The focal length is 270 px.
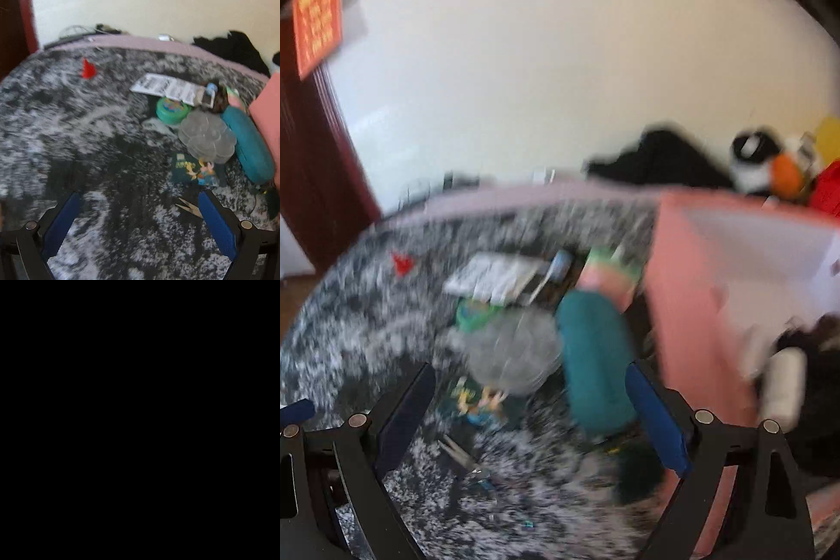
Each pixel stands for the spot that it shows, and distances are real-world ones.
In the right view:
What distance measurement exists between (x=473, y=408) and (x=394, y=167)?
854 millimetres

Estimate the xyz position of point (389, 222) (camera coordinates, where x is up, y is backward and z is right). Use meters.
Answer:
(0.168, -0.605, -0.461)

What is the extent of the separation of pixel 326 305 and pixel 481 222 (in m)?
0.38

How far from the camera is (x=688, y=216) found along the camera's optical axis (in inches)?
10.86

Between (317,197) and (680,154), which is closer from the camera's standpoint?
(680,154)

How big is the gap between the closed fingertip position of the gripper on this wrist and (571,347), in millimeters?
134

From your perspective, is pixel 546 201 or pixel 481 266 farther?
pixel 546 201

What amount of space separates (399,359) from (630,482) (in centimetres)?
30.6

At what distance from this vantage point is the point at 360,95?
1.693 feet

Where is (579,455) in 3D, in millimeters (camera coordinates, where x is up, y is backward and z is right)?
(-159, -201, 22)

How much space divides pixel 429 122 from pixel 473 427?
78.7 cm

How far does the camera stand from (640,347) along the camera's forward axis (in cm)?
28.1

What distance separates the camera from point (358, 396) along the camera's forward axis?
0.24 metres

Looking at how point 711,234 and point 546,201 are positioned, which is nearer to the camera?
point 711,234

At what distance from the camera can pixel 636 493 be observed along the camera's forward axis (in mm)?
168

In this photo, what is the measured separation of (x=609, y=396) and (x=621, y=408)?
1.5 centimetres

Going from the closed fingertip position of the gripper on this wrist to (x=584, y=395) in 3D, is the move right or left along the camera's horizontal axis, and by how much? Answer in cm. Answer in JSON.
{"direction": "right", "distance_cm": 3.7}

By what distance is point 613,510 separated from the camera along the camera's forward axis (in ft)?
0.52

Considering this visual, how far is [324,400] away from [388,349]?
138mm

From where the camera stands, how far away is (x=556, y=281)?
345mm

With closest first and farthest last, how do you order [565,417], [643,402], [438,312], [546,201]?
[643,402], [565,417], [438,312], [546,201]

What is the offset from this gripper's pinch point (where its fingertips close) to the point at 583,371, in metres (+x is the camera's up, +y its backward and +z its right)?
(-0.041, -0.105, 0.037)

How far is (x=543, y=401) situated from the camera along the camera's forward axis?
0.24 meters

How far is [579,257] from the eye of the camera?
378 mm

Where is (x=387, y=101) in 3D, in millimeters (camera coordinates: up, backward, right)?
(570, -549, -512)

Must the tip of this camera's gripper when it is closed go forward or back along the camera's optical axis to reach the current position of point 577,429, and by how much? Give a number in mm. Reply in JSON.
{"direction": "forward", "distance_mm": 94}

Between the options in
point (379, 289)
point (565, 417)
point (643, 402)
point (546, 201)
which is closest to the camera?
point (643, 402)
